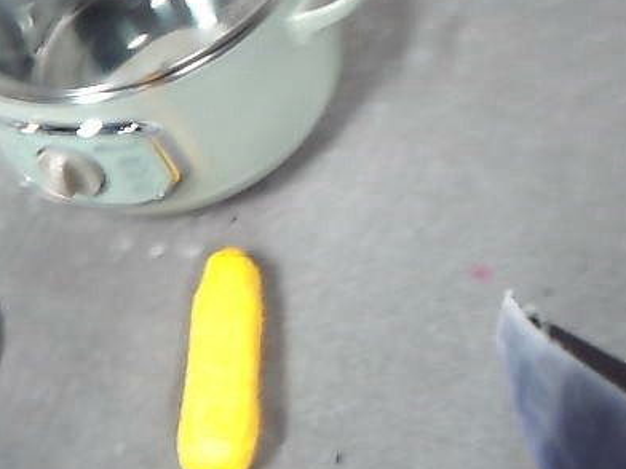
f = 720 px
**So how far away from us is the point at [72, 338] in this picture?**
17.6 in

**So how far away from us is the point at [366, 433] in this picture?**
15.5 in

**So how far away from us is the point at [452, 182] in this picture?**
18.1 in

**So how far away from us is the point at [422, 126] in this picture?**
19.0 in

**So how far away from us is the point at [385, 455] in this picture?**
15.2 in

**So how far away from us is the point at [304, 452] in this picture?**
15.5 in

